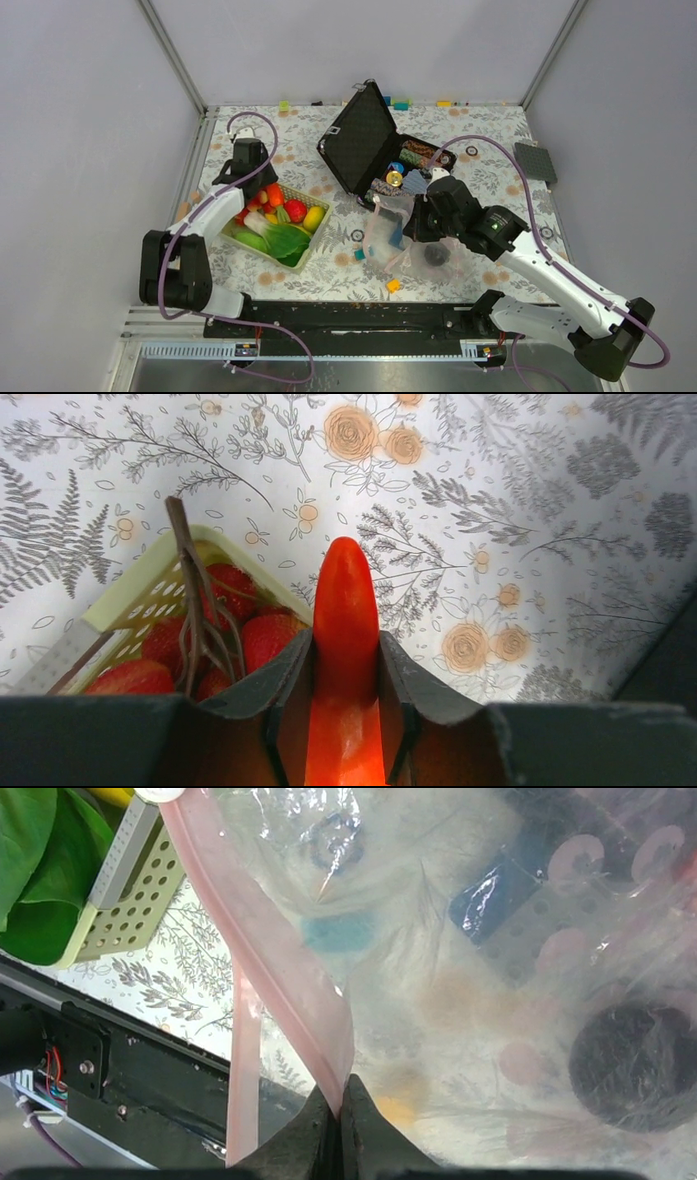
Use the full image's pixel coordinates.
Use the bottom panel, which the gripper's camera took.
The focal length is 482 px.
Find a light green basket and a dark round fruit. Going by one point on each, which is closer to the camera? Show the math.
Light green basket: pixel (129, 919), depth: about 36.6 cm
Dark round fruit: pixel (643, 1067), depth: about 27.7 cm
Compare the depths: 27.7 < 36.6
Closer to the camera: dark round fruit
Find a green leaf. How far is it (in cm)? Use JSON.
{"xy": [23, 841], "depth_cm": 29.9}
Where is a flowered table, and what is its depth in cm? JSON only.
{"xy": [190, 980], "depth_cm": 40.4}
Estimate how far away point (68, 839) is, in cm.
31.2
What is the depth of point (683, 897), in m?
0.25
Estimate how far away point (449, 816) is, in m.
0.29
